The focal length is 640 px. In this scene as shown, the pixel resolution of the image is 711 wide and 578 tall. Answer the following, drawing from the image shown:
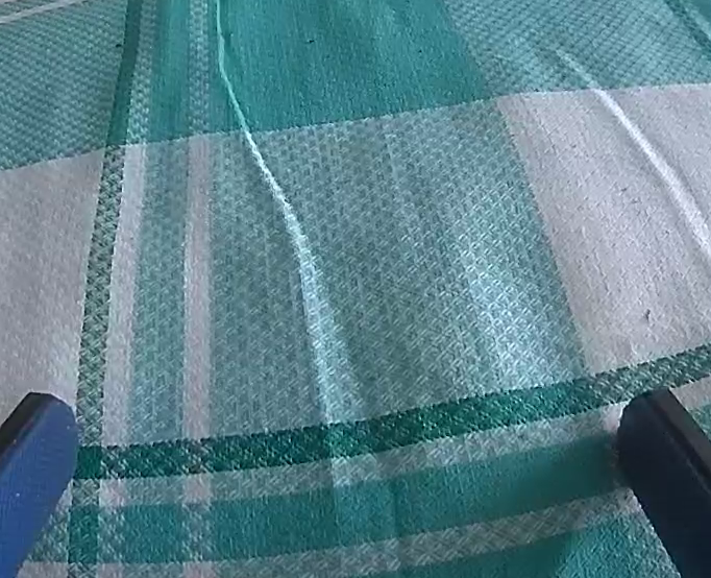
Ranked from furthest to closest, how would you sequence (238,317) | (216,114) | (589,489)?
(216,114) → (238,317) → (589,489)

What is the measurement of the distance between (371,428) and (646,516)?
52 mm

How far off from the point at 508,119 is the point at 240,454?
10.1 cm

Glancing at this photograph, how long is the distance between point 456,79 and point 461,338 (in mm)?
75

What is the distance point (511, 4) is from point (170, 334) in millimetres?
139

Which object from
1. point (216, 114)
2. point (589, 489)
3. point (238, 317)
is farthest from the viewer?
point (216, 114)

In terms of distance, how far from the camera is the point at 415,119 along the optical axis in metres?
0.154

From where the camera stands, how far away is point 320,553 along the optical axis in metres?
0.103

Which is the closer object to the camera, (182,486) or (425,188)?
(182,486)

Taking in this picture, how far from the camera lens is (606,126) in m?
0.150

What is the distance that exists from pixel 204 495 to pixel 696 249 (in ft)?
0.378

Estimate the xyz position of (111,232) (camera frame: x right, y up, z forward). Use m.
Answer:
(-0.055, 0.012, 0.138)

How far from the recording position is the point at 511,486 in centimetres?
10.8

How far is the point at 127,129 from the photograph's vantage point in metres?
0.155

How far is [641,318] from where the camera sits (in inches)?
4.86

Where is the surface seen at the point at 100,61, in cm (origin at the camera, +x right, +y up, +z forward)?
(-7.6, 6.6, 17.1)

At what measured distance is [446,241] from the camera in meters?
0.134

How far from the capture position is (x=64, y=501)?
107mm

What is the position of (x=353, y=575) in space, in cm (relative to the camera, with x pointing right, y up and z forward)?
(0.0, -4.8, 10.1)

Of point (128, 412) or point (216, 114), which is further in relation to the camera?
point (216, 114)

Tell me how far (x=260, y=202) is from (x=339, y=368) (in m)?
0.044

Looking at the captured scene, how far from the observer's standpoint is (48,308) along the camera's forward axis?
0.129 metres
